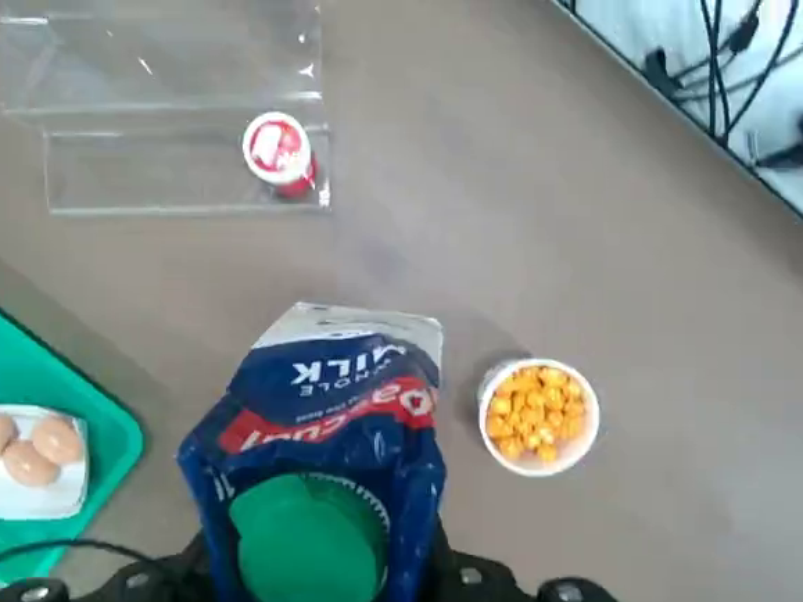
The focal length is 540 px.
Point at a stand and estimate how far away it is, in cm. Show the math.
Position in the image: (157, 111)
Opposite edges: (0, 108), (325, 108)
Size in the image = 325 − 0 = 325 px
True size ≈ 34.0 cm
Depth = focal length × true size / size in the image = 540 × 34.0 / 325 = 56.5 cm
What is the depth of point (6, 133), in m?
0.56
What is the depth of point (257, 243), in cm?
57.2
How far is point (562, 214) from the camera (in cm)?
56.0
